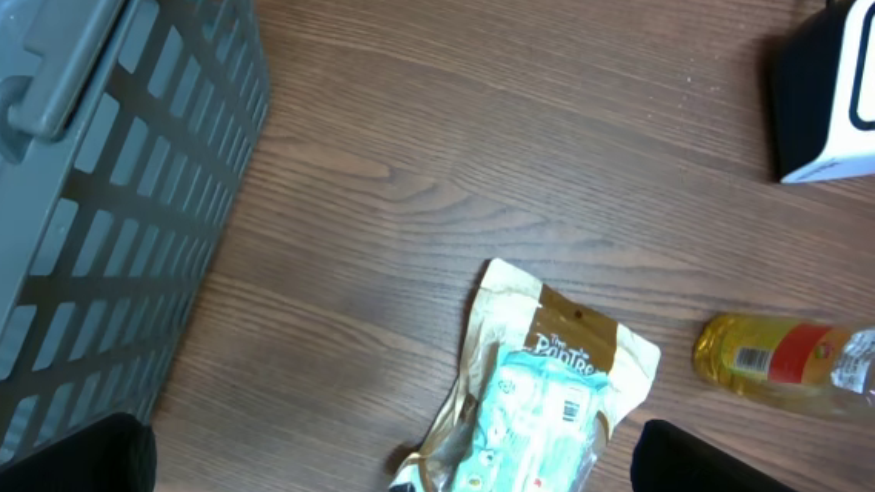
left/right distance from the fingertips to the yellow bottle
In centimetres, please. Round it.
=> right 26
Find the offset of the grey basket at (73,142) from the fingertip point, expressed in the gripper frame. In centimetres, please. Round it.
=> left 9, up 4, forward 7
In this picture, the teal snack bag at (558,366) is left of the gripper or right?
=> right
